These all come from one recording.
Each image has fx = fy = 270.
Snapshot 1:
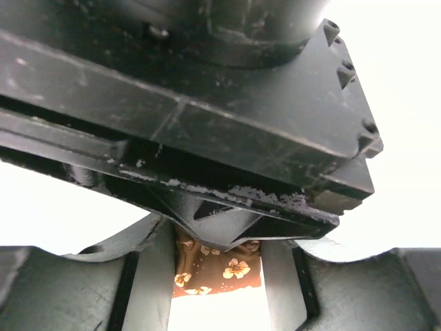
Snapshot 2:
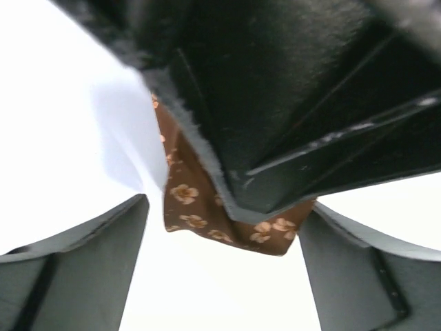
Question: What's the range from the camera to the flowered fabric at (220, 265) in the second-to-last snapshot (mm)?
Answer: Somewhere near 121 mm.

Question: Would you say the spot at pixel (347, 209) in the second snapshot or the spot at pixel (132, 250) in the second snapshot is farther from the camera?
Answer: The spot at pixel (347, 209) in the second snapshot is further away.

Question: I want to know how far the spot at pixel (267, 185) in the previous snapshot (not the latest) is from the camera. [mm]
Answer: Somewhere near 63 mm.

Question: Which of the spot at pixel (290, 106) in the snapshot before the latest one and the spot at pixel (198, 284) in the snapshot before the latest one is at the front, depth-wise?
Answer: The spot at pixel (290, 106) in the snapshot before the latest one is nearer the lens.

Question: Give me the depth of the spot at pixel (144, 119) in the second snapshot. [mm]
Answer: The spot at pixel (144, 119) in the second snapshot sits about 142 mm away.

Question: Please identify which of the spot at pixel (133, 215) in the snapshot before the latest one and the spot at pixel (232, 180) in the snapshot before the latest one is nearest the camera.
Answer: That would be the spot at pixel (232, 180) in the snapshot before the latest one.

